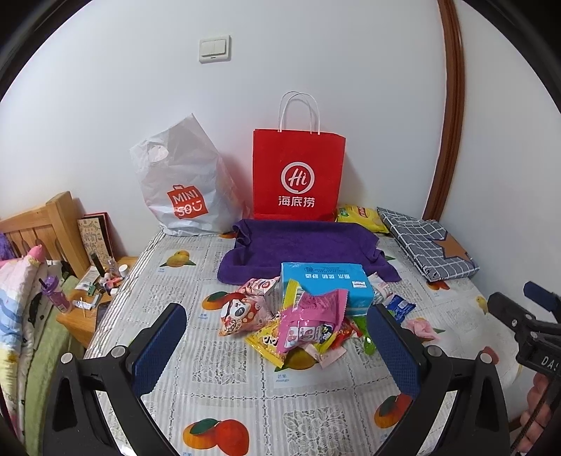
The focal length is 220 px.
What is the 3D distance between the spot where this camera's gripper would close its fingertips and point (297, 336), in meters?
0.149

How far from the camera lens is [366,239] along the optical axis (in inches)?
20.85

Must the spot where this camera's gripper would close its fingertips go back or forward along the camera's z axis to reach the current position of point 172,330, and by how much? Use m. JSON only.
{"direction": "back", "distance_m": 0.043}

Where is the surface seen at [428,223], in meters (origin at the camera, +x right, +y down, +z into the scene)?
(0.547, -0.074, 0.638)

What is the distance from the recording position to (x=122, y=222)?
66.6 cm

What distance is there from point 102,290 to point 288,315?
0.687 meters

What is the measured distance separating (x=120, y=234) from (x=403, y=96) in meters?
1.135

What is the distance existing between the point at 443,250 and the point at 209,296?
65.3 centimetres

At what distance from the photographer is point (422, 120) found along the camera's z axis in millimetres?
520

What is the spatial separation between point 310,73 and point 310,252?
494mm

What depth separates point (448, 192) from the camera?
607mm

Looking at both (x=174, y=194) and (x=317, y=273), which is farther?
(x=174, y=194)

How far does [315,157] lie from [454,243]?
0.535 meters

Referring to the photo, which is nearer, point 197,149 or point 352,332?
point 352,332

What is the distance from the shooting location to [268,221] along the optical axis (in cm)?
57.3

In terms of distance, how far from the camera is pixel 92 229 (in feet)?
1.975

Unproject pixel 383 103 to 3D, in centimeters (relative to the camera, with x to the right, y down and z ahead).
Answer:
(32.7, -43.1, 49.9)

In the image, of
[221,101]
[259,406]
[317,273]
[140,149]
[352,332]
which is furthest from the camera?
[221,101]

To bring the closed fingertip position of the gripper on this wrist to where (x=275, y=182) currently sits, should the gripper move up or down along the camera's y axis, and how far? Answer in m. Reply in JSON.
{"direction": "up", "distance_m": 0.189}

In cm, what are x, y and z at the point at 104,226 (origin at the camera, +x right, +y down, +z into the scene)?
(-66.0, -6.7, 62.9)

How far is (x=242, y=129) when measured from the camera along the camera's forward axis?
1.765 feet

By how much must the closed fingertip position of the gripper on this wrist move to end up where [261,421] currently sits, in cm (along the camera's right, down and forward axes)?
(-1.9, 18.3, 6.7)

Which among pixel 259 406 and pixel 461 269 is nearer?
pixel 259 406

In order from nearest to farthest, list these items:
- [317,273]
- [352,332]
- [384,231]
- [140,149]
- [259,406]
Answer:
1. [259,406]
2. [352,332]
3. [317,273]
4. [140,149]
5. [384,231]

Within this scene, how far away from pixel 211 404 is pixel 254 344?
0.369 feet

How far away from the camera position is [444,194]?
0.620m

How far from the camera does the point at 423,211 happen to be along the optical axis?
0.725 metres
